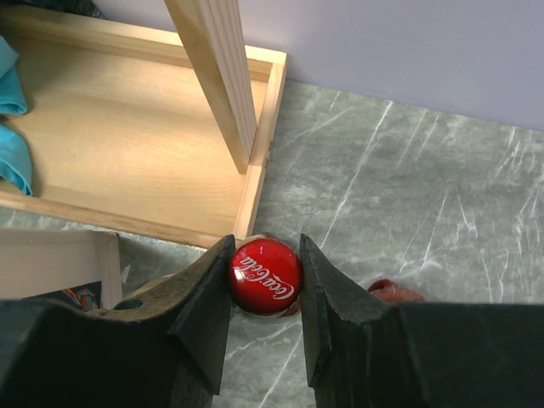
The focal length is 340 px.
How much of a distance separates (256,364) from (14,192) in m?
0.347

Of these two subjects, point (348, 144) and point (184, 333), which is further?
point (348, 144)

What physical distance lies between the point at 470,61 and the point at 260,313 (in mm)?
357

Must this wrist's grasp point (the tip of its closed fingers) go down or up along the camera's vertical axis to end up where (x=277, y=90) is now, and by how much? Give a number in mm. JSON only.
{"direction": "up", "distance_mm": 145}

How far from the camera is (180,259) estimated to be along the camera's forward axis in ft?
1.302

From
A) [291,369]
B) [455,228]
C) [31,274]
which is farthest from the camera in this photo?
[455,228]

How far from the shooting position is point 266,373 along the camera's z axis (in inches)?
14.76

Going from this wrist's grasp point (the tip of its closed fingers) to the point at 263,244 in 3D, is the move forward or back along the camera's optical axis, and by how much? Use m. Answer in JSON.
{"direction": "back", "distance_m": 0.031}

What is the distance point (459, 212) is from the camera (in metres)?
0.409

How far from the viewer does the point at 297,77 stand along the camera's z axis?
0.433 m

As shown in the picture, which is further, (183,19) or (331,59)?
(331,59)

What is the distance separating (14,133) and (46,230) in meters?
0.209

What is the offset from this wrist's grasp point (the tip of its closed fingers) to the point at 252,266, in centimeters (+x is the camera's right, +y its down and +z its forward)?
(-0.4, 0.4, -3.4)

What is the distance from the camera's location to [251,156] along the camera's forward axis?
364 millimetres

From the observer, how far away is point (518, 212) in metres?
0.410

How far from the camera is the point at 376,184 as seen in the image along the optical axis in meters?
0.414

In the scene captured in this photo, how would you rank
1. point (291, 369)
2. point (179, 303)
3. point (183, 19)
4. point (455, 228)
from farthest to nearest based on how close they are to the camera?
point (455, 228) → point (291, 369) → point (183, 19) → point (179, 303)

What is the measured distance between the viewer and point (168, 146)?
414 millimetres

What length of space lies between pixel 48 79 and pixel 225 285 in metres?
0.451

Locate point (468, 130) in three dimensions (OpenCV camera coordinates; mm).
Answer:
(245, -93, 427)

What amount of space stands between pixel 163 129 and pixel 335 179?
0.223 metres

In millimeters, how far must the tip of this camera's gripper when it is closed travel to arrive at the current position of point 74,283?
250

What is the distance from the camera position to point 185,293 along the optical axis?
0.084 m

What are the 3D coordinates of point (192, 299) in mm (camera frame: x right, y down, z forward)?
(-22, 25, 84)

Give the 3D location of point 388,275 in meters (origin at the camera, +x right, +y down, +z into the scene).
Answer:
(0.131, 0.087, 0.395)

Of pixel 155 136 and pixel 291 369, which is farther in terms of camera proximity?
pixel 155 136

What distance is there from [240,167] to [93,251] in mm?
182
